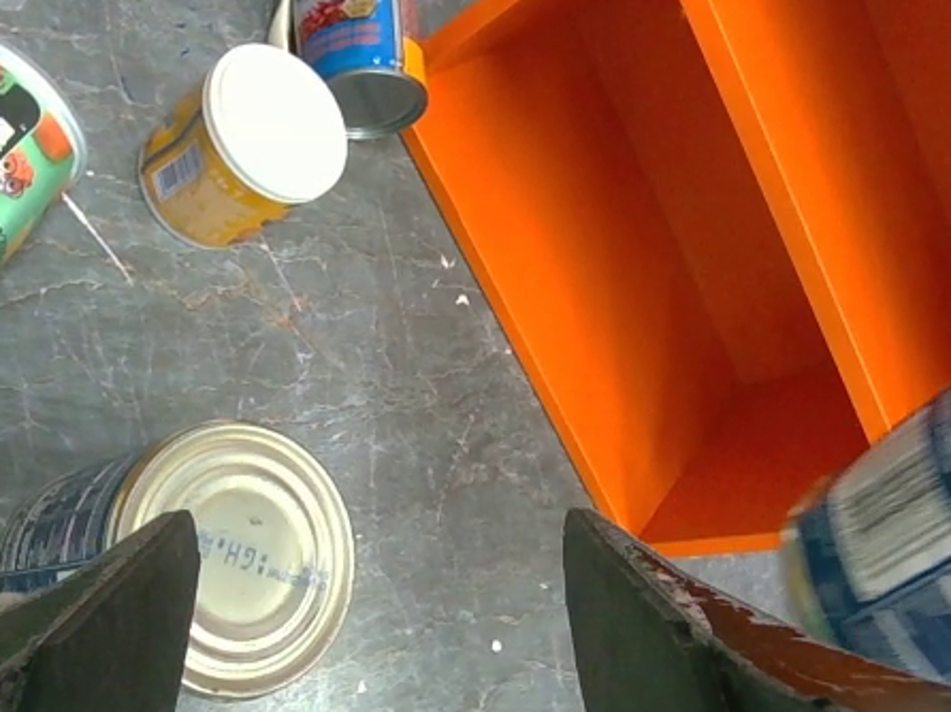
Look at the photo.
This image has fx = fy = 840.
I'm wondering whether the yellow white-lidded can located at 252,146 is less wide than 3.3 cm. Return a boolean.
False
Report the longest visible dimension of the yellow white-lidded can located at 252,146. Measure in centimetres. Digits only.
9.4
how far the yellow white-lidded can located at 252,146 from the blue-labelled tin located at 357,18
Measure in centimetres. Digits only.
12.2
